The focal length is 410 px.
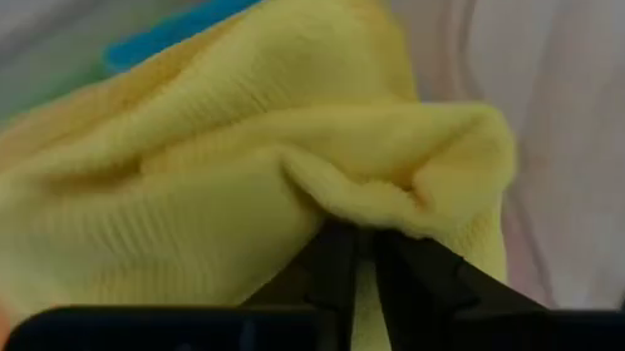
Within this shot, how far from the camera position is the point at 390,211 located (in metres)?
0.089

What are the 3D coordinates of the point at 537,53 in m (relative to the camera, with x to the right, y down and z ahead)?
(0.117, -0.064, 0.202)

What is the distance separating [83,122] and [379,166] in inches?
3.03

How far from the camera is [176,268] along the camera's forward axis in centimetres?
10.5

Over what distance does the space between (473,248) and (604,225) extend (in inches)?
8.91

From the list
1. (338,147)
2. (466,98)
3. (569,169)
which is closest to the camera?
(338,147)

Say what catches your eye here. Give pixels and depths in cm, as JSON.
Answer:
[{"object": "yellow towel", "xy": [245, 171], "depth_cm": 9.8}]

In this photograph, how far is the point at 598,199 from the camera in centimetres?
25.0

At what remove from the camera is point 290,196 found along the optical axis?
99 mm

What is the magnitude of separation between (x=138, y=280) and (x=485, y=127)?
0.316 feet

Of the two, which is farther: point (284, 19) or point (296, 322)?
point (284, 19)

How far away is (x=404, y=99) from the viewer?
11.3 centimetres

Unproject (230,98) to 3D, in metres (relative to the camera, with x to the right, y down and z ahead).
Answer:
(-0.020, -0.019, 0.102)

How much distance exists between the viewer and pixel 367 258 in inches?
3.84

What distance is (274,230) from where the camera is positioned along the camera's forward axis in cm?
10.1

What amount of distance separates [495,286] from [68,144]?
0.335ft

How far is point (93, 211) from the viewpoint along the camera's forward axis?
9.9 cm
